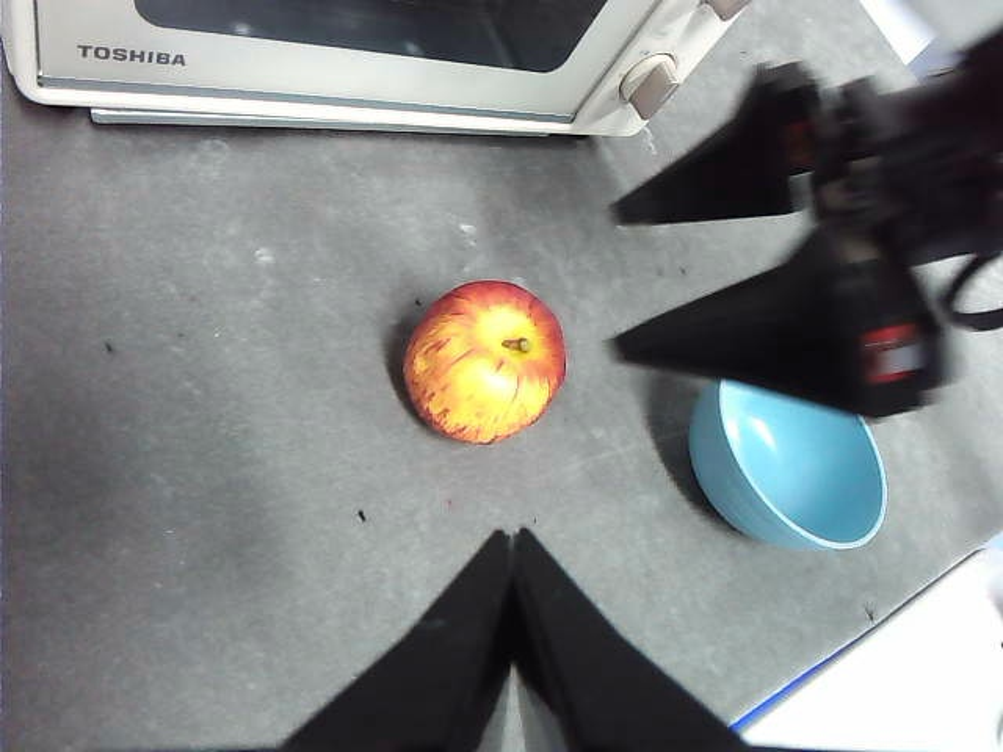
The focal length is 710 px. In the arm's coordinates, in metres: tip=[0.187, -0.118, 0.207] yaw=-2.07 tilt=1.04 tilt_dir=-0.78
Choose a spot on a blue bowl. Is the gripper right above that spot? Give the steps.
Blue bowl: pixel (792, 472)
Spot straight below the gripper: (293, 728)
Gap right in the image ≈ 0.276 m
Gap up in the image ≈ 0.162 m
Image right, in the arm's axes = (cos(yaw), sin(yaw)) = (cos(-2.07), sin(-2.07)) = (-0.479, -0.878)
Image up, in the arm's axes = (-sin(yaw), cos(yaw)) = (0.878, -0.479)
Move = gap right × image right + gap up × image up = 0.276 × (-0.479, -0.878) + 0.162 × (0.878, -0.479) = (0.010, -0.320) m
Goal = tip + move = (0.187, -0.118) + (0.010, -0.320) = (0.197, -0.438) m
Distance to move = √(0.010² + (-0.320)²) = 0.320 m
Lined up (within 0.02 m)? 0.320 ≥ 0.02, so no
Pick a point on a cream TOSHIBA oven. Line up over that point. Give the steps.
Cream TOSHIBA oven: pixel (315, 65)
Spot straight below the gripper: (293, 728)
Gap right in the image ≈ -0.053 m (measured parallel to the ground, though from here the point appears right of the landing spot)
Gap up in the image ≈ 0.273 m
Image right, in the arm's axes = (cos(yaw), sin(yaw)) = (cos(-2.07), sin(-2.07)) = (-0.479, -0.878)
Image up, in the arm's axes = (-sin(yaw), cos(yaw)) = (0.878, -0.479)
Move = gap right × image right + gap up × image up = -0.053 × (-0.479, -0.878) + 0.273 × (0.878, -0.479) = (0.265, -0.084) m
Goal = tip + move = (0.187, -0.118) + (0.265, -0.084) = (0.452, -0.202) m
Distance to move = √(0.265² + (-0.084)²) = 0.278 m
Lined up before the move (within 0.02 m)? 0.278 ≥ 0.02, so no
